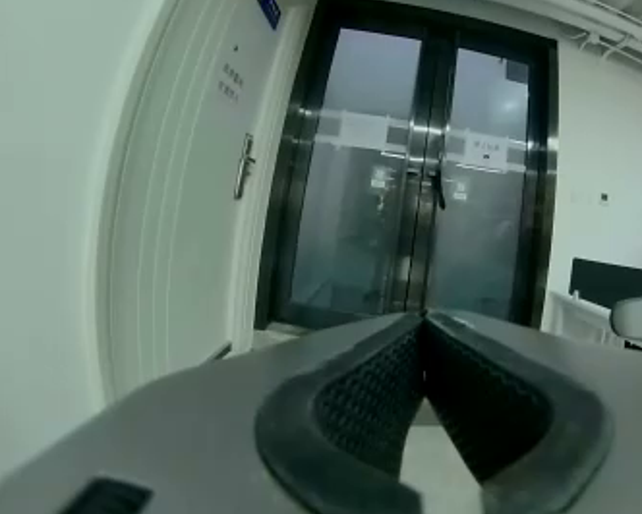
When you look at this picture and think about how far things are from the camera, which would you say is nearer, the white door at pixel 182,199 or point 410,128?
Answer: The white door at pixel 182,199
Tell me how far into the scene point 563,178 sits, measured from the camera.
Answer: 149 centimeters
Estimate depth: point 422,281.
Answer: 189 centimeters
Find the distance between point 325,201 and the camera.
Answer: 193 centimeters
